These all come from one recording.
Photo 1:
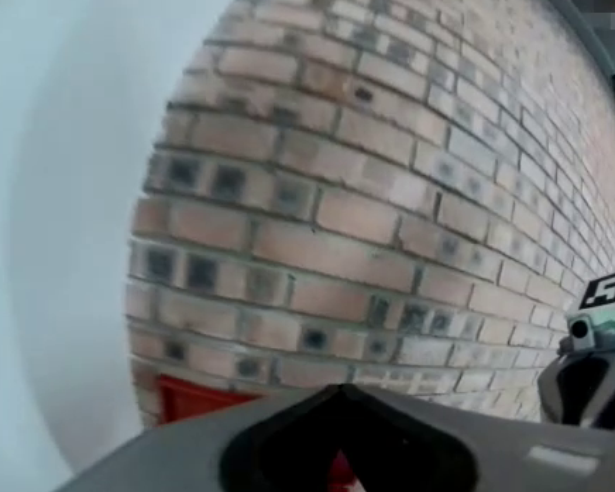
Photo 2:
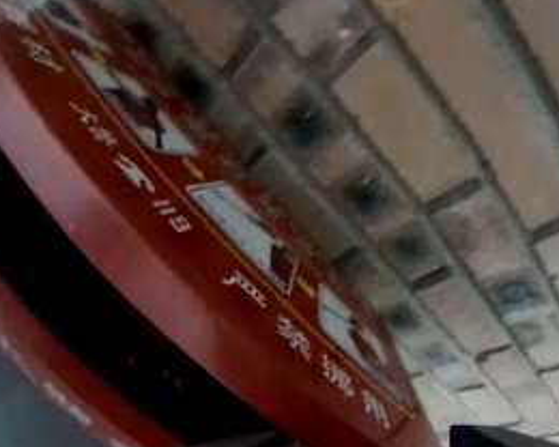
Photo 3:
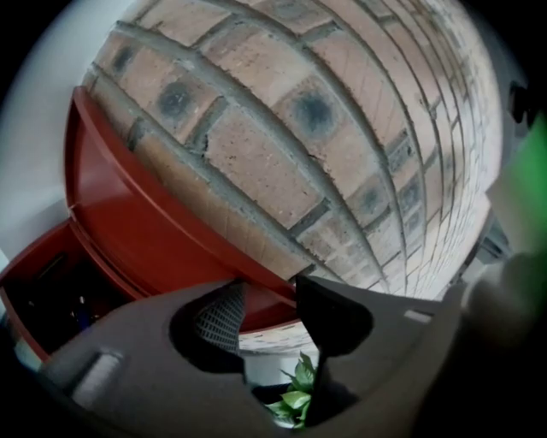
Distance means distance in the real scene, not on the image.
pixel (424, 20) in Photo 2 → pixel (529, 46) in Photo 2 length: 65 mm
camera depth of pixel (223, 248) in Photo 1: 277 mm
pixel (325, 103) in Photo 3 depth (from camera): 76 mm
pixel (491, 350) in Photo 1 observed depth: 310 mm
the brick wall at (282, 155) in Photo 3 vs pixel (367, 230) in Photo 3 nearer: the brick wall at (282, 155) in Photo 3
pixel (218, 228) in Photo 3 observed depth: 122 mm
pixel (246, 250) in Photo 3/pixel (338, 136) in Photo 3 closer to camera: pixel (338, 136) in Photo 3
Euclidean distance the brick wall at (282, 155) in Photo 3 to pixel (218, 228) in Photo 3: 91 mm
